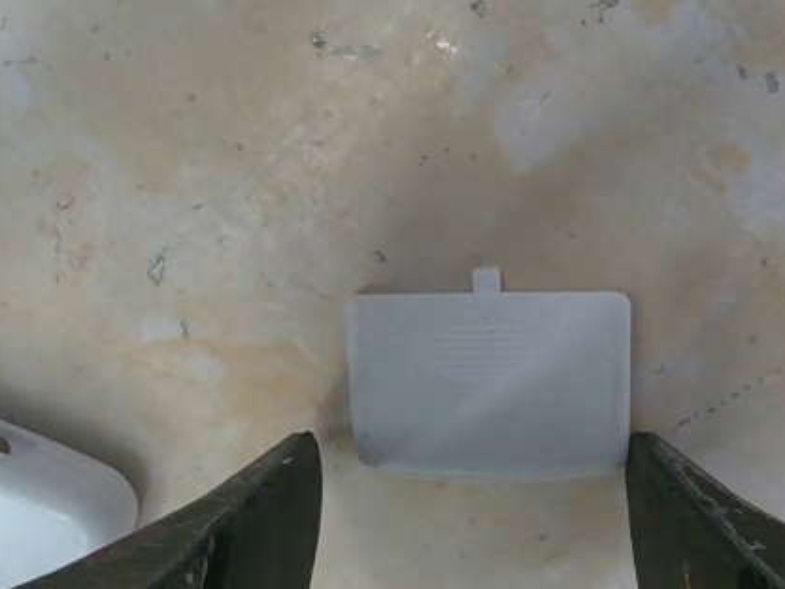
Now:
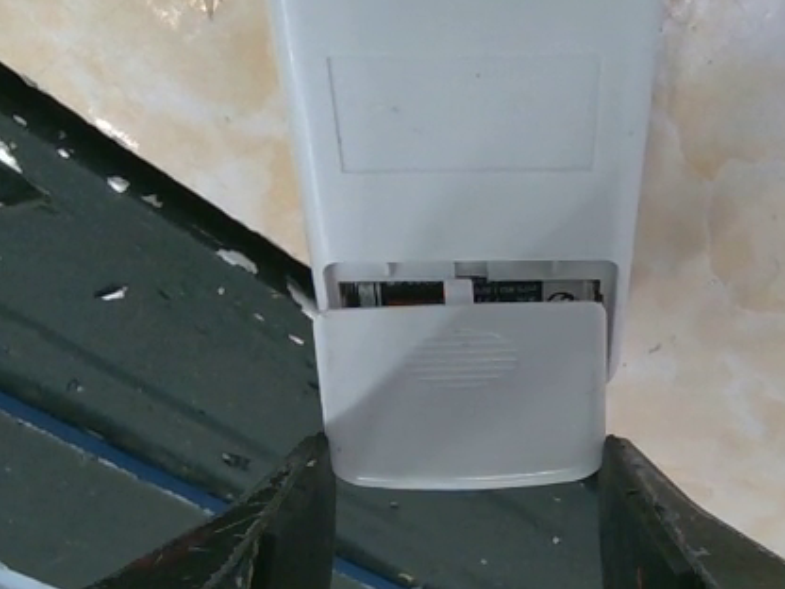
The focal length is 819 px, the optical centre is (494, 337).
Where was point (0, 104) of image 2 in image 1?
out of view
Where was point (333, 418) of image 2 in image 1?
moved
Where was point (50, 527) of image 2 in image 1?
out of view
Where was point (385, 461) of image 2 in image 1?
moved
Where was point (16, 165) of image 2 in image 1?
out of view
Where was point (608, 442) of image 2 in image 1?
on the gripper
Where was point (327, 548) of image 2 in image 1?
on the gripper
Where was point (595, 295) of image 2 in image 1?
moved
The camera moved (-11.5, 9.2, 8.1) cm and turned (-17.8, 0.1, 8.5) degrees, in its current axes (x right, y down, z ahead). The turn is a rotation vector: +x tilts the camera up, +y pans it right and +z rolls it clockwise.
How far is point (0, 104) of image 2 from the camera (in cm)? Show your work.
Same point in image 1: out of view, so can't triangulate
Estimated depth ≈ 13.3 cm
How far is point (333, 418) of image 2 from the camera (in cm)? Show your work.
Same point in image 1: it moved, so can't triangulate
Estimated depth ≈ 13.9 cm
